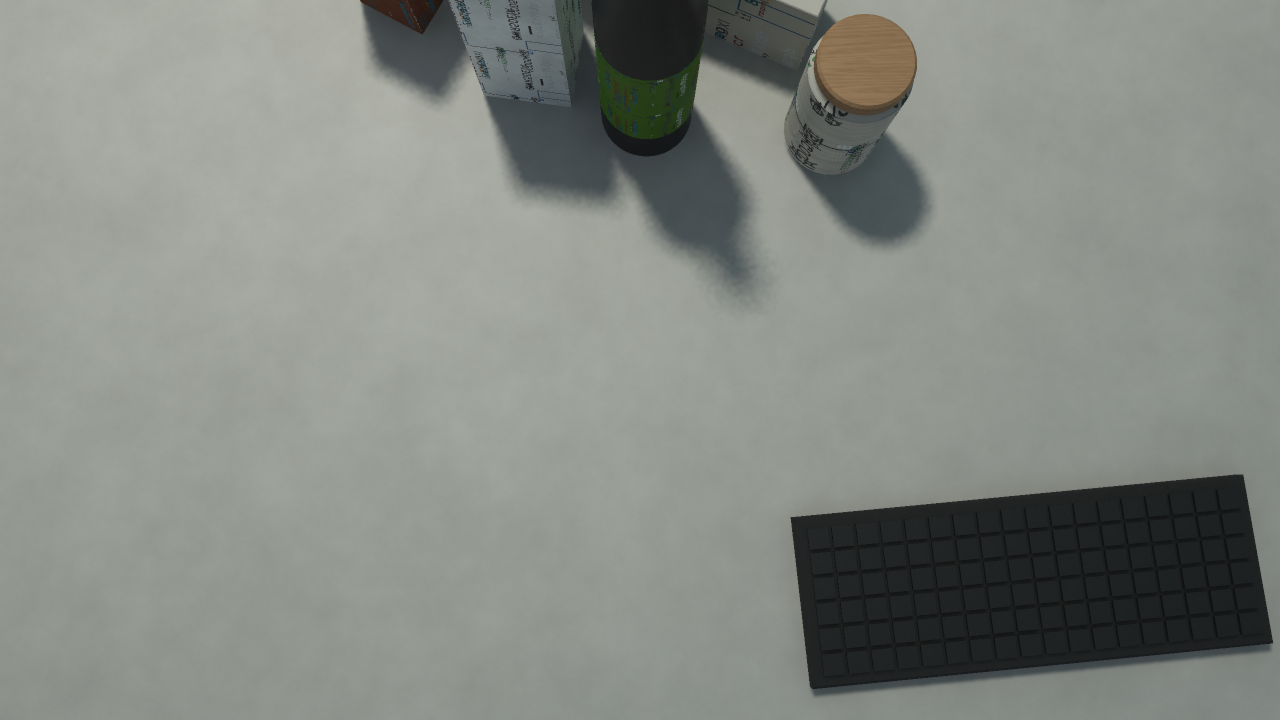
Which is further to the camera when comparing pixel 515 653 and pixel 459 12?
pixel 515 653

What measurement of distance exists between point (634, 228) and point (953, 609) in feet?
1.285

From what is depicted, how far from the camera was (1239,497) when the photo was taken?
759mm

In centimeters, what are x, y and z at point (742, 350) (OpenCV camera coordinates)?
(8.3, -0.8, 78.7)

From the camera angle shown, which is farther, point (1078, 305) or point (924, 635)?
point (1078, 305)

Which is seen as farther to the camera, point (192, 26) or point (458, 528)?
point (192, 26)

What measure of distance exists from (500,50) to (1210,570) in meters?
0.673

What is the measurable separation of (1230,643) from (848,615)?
0.295 meters

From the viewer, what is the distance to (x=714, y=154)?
810 mm

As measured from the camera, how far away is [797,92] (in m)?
0.740

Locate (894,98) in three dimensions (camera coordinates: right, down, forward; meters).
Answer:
(0.177, -0.181, 0.672)

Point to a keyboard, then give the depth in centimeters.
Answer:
(1029, 581), 75.0 centimeters

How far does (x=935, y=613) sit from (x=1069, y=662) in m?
0.109

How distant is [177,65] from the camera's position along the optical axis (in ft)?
2.682

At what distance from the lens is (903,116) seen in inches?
32.09

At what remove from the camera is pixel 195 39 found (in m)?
0.821

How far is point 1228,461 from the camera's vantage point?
77.7cm

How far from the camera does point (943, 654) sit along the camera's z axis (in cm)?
74.2
